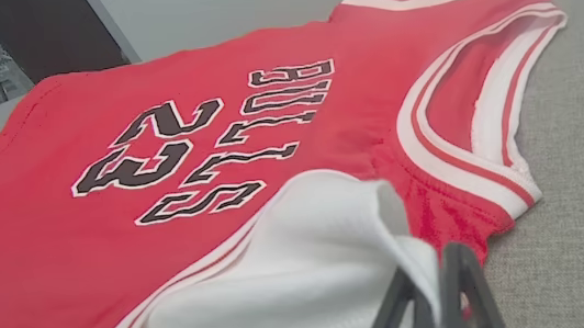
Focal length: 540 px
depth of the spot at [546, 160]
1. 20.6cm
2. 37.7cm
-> 1.
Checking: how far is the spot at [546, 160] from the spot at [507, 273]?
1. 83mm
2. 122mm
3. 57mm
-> 3.
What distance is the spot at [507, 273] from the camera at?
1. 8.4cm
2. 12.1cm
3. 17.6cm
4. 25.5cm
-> 3.
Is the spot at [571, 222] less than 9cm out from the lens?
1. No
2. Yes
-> 1.
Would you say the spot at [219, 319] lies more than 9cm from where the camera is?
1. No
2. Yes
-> 2.
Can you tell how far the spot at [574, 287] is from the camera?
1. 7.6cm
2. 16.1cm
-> 2.
